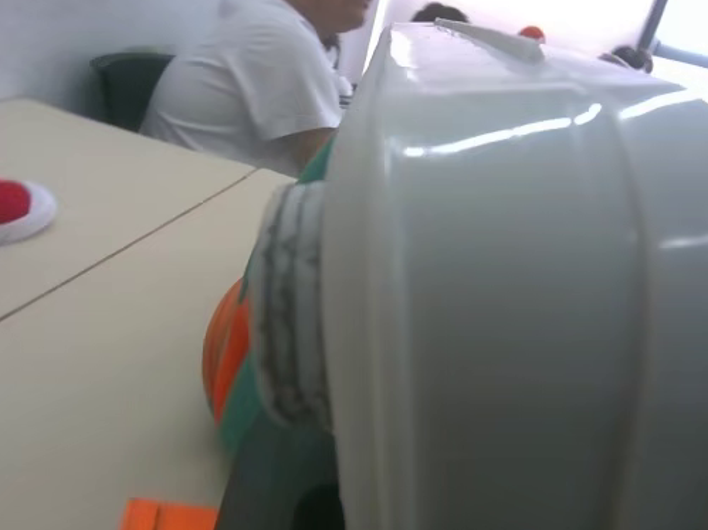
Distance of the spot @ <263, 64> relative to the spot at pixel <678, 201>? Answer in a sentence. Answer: They're about 994 millimeters apart.
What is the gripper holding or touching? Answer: It's unclear; no grip can be made out.
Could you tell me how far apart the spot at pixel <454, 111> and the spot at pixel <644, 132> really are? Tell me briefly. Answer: About 20 millimeters, straight-line.
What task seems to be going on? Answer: The task isn't clear from this view, which is mostly blocked by a large pale object close to the camera.
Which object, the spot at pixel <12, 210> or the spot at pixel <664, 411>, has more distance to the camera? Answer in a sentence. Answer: That's the spot at pixel <12, 210>.
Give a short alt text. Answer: A large glossy pale grey object fills the right side of the view, with cream tables and a person in a white shirt behind it.
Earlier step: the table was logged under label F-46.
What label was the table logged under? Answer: The table was logged under label F-46.
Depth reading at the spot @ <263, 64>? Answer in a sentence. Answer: The depth is 968 millimeters.
